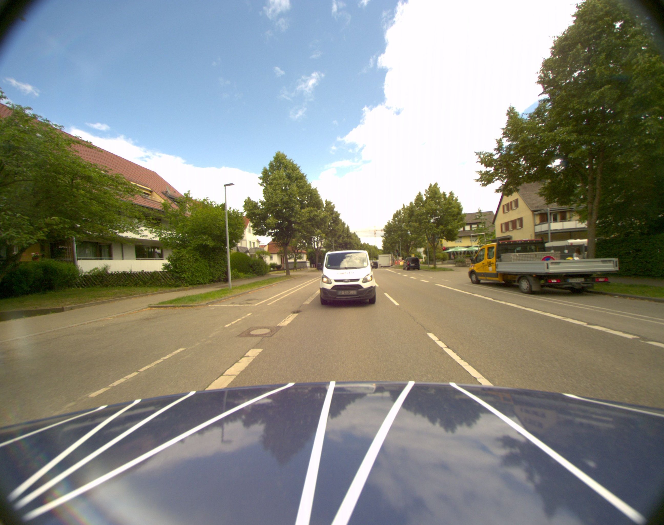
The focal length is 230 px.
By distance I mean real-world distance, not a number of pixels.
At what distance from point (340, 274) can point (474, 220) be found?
198 ft

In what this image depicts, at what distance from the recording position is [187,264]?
14.0 metres

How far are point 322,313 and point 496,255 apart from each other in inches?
351

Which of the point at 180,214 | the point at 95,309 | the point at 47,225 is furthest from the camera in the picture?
the point at 180,214

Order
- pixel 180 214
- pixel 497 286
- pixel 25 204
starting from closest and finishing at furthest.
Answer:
pixel 25 204 → pixel 497 286 → pixel 180 214

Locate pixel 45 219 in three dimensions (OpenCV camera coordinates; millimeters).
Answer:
(-9083, -1445, 7373)

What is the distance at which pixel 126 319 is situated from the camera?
7921 mm

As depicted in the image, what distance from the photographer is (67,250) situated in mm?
14582

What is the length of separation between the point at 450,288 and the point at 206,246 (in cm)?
1532

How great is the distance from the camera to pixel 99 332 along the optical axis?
246 inches

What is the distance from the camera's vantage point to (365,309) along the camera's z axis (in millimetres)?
8137

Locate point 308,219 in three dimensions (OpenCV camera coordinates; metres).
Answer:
(-2.35, -4.31, 22.13)

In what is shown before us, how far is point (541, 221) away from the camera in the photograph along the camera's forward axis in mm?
27164

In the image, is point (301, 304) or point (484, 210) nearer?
point (301, 304)

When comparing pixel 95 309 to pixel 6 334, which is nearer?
pixel 6 334

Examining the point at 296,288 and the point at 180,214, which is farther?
the point at 180,214

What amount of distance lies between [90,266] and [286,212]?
1421cm

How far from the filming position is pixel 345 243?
218ft

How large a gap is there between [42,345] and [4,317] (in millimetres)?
4642

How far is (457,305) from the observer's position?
831cm

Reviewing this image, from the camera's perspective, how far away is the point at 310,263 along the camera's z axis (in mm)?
51192

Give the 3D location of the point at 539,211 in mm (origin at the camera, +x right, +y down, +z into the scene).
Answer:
(23605, -6156, 26742)

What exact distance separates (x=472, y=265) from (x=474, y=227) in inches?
1711
